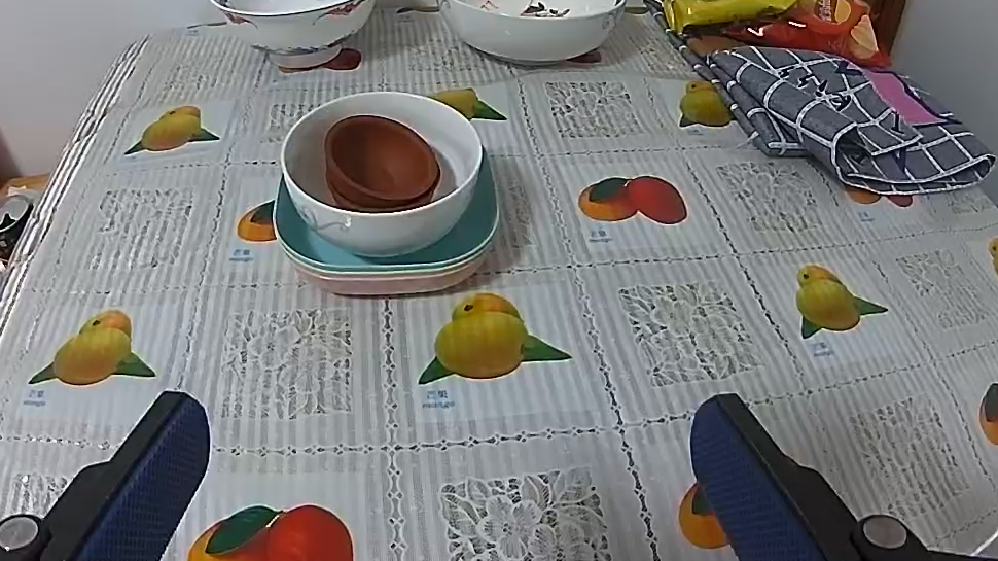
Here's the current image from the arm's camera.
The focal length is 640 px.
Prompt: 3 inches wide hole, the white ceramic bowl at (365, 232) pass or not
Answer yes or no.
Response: No.

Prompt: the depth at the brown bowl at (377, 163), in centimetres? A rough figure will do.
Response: 40 centimetres.

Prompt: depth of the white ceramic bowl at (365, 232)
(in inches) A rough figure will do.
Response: 14 inches.

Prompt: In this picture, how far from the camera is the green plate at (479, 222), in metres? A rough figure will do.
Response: 0.39 metres.

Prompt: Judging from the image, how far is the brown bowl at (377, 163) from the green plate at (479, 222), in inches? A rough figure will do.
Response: 3 inches.

